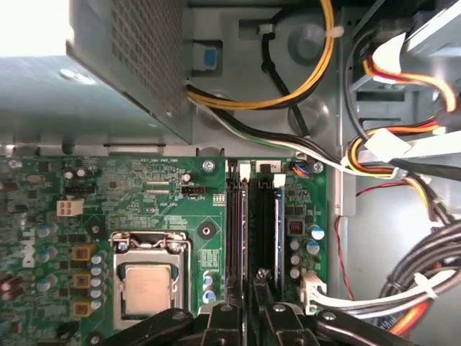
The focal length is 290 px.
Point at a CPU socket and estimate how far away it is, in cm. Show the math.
Pixel: (147, 288)
Edges: (113, 281), (190, 278)
Apparent size = √((190 − 113)² + (281 − 278)²) = 77 px
Physical size ≈ 5.0 cm
Distance from the camera = focal length × physical size / apparent size = 290 × 5.0 / 77 = 18.8 cm
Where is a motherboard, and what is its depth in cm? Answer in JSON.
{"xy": [144, 195], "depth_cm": 19.2}
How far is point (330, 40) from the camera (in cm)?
14.3
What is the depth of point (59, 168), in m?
0.192
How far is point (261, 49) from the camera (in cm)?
20.1
